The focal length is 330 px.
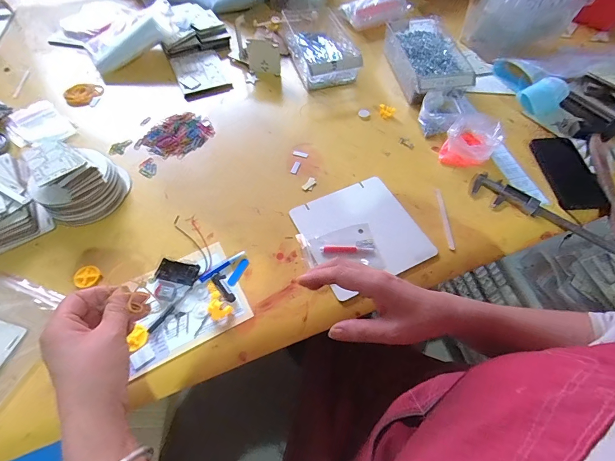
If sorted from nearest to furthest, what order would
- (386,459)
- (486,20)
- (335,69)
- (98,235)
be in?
(386,459), (98,235), (335,69), (486,20)

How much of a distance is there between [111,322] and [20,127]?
590 mm

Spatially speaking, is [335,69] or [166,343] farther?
[335,69]

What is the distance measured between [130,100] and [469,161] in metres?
0.720

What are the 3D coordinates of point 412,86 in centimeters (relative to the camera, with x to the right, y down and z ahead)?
(21.9, -30.0, 68.3)

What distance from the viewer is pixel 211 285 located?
1.571 feet

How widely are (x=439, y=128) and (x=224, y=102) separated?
0.453 metres

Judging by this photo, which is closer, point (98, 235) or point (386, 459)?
point (386, 459)

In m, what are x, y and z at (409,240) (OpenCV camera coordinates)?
(0.164, 0.016, 0.527)

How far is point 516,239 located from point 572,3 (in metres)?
0.633

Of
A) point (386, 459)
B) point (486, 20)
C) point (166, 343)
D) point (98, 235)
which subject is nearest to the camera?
point (386, 459)

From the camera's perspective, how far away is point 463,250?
51.8 cm

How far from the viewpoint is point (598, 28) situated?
958mm

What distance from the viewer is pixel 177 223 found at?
21.50 inches

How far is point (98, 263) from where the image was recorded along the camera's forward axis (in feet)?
1.654

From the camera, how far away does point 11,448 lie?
378mm

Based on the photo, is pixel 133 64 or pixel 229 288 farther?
pixel 133 64

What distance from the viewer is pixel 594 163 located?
2.042 feet

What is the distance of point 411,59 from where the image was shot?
0.755m

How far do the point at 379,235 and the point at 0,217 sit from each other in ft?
1.926

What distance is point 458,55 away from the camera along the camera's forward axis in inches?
29.74

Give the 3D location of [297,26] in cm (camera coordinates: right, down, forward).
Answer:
(-2.7, -54.0, 86.7)

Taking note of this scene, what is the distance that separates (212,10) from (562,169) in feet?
2.964
